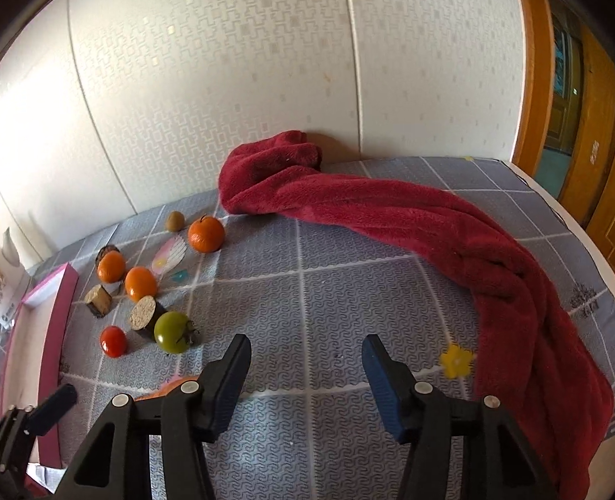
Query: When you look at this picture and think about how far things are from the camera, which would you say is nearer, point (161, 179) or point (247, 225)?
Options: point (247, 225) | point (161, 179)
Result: point (247, 225)
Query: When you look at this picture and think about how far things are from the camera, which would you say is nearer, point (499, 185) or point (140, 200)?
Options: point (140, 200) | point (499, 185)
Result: point (499, 185)
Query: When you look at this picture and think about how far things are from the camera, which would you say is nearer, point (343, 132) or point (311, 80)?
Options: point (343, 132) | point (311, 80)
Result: point (311, 80)
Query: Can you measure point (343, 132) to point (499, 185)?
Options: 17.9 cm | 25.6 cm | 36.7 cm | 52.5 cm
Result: 25.6 cm
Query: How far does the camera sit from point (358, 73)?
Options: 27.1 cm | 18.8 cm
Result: 27.1 cm
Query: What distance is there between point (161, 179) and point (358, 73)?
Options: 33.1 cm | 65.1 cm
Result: 33.1 cm
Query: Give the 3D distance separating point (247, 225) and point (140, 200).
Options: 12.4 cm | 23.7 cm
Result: 23.7 cm
